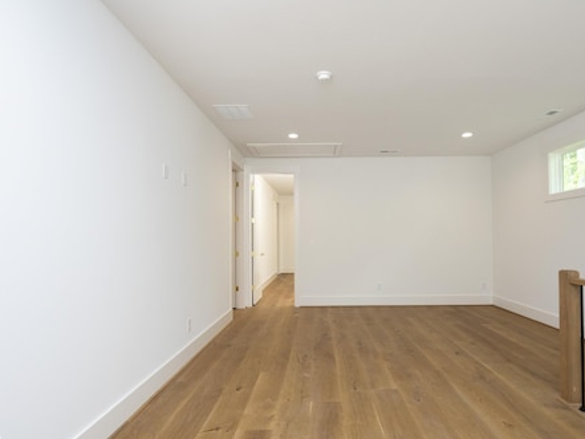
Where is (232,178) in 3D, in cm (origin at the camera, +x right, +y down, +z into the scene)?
(-87, -61, 503)

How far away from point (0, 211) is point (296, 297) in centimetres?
433

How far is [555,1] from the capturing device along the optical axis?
1.74 m

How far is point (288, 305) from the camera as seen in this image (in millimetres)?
5408

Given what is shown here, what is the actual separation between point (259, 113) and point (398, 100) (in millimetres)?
1435

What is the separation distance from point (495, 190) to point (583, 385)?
3783mm

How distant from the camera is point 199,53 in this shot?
243 centimetres

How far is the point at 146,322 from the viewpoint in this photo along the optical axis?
7.69 feet

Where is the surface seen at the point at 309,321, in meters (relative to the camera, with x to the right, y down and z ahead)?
(0.26, 1.40, 4.36)

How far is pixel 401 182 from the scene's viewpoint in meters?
5.28

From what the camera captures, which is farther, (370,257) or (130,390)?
(370,257)

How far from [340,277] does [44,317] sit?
14.0ft

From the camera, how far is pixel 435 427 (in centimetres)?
182

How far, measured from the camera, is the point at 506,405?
202 centimetres

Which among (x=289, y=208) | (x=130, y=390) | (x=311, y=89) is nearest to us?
(x=130, y=390)

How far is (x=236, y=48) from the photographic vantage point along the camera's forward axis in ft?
7.66

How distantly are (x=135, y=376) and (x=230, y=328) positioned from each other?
196 cm

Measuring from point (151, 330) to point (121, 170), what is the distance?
1.15 m

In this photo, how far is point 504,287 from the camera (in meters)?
4.72

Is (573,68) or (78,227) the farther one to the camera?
(573,68)

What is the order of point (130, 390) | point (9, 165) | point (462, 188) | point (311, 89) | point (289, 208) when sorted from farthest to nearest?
point (289, 208) > point (462, 188) > point (311, 89) > point (130, 390) > point (9, 165)

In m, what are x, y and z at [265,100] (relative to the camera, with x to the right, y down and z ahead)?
(-0.23, -1.13, 3.16)
